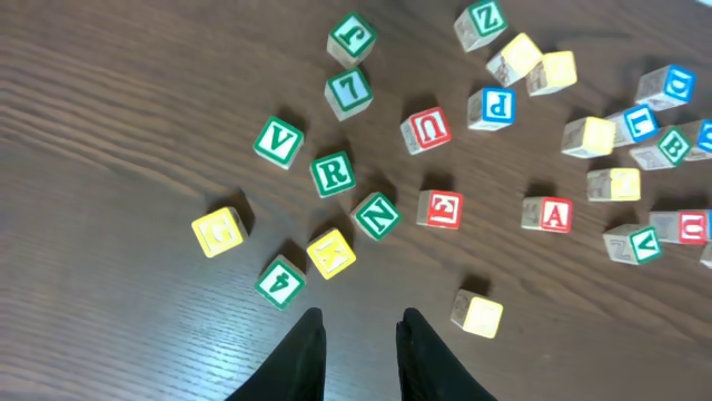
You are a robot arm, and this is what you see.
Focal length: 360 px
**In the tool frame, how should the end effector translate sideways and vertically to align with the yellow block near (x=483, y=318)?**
10.7 cm to the right and 15.3 cm down.

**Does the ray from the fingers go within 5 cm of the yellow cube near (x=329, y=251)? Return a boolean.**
False

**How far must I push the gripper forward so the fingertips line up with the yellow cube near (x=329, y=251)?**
Approximately 17.2 cm.

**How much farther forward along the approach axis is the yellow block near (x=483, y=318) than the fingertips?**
Approximately 16.2 cm.

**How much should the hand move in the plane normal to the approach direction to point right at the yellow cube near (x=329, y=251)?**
2.3 cm to the left and 9.1 cm down.

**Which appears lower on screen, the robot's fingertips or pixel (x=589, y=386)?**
Pixel (x=589, y=386).

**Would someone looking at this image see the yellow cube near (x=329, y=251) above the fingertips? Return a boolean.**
True.

